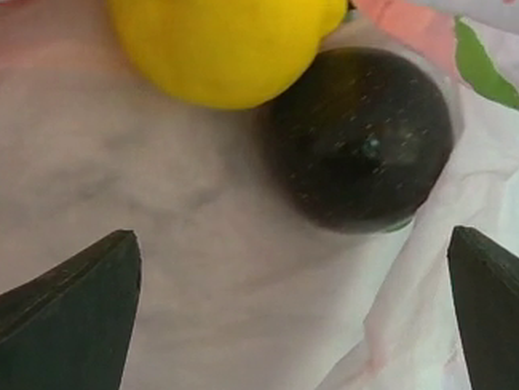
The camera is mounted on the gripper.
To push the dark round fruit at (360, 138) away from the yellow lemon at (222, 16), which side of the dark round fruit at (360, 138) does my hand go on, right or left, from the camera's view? left
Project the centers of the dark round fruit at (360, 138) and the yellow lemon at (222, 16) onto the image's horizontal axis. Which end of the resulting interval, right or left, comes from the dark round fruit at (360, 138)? right
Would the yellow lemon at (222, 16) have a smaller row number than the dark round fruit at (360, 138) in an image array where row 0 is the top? yes
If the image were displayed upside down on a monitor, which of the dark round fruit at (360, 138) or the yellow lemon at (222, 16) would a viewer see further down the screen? the yellow lemon
